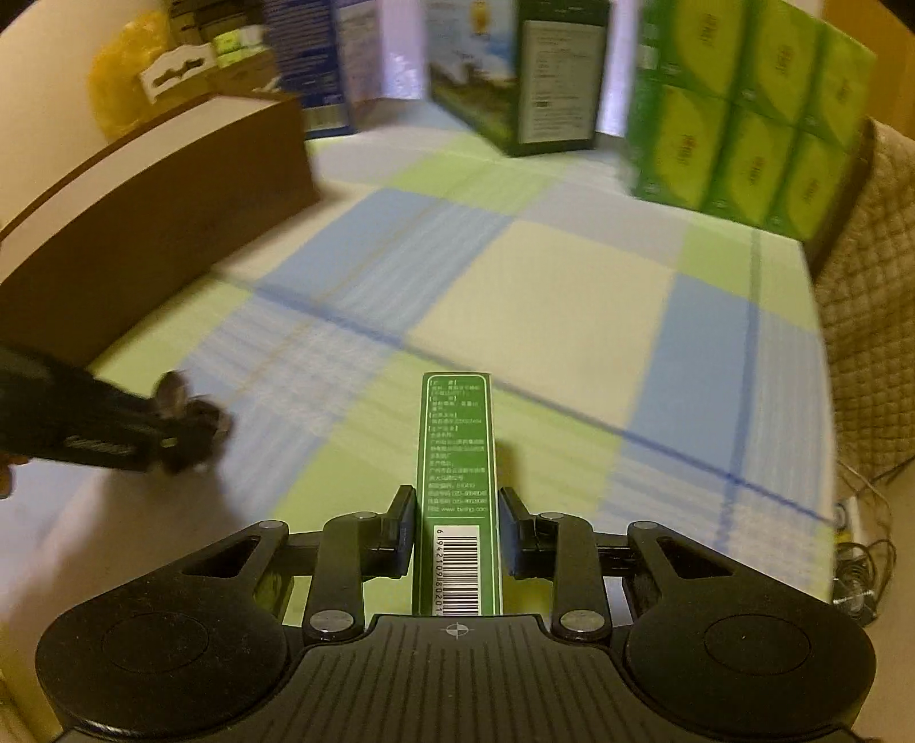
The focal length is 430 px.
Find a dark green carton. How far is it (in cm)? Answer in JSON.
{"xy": [544, 86], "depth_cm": 36.0}
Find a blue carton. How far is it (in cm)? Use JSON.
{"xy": [315, 58], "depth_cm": 39.0}
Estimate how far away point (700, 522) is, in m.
0.196
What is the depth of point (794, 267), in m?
0.324
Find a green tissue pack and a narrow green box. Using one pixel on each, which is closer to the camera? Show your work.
Green tissue pack: pixel (744, 115), depth ~ 26.9 cm
Narrow green box: pixel (458, 452), depth ~ 14.0 cm
Compare the depths: 14.0 < 26.9
Closer: narrow green box
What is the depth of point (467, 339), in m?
0.273
